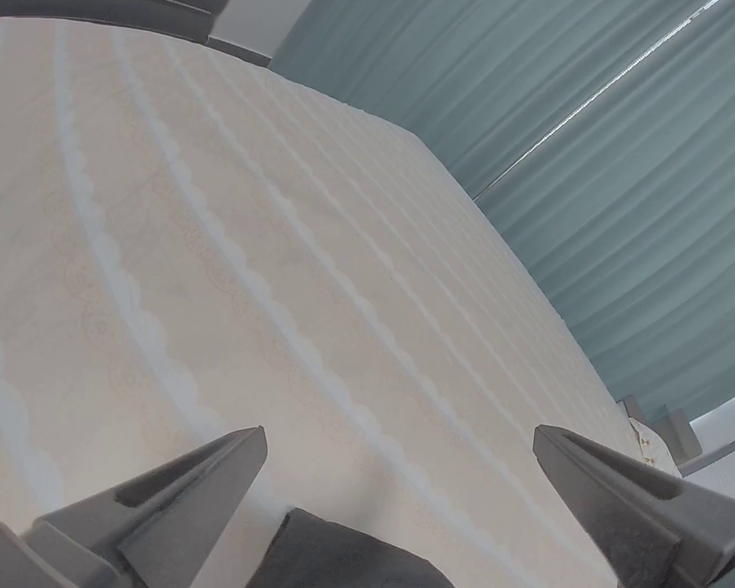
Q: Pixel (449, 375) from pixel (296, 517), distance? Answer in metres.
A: About 0.196 metres apart.
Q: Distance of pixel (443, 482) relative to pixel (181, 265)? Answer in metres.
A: It's about 0.234 metres.
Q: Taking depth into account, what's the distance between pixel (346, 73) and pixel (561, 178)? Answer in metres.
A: It comes to 1.271 metres.
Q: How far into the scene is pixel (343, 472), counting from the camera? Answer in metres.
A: 0.156 metres from the camera.
